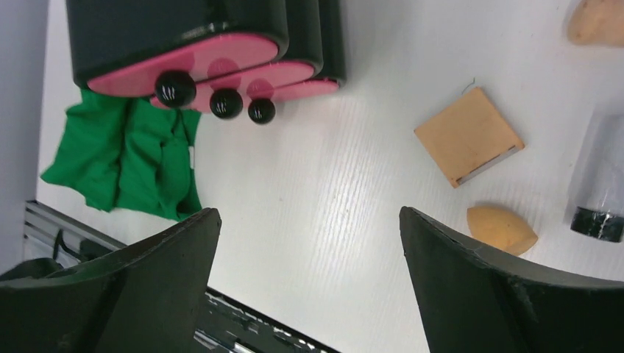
The side of the gripper that the grey-black tube is on is the right.
Depth-wise, along the approach, the grey-black tube lies in front of the fingers by 2.4 in.
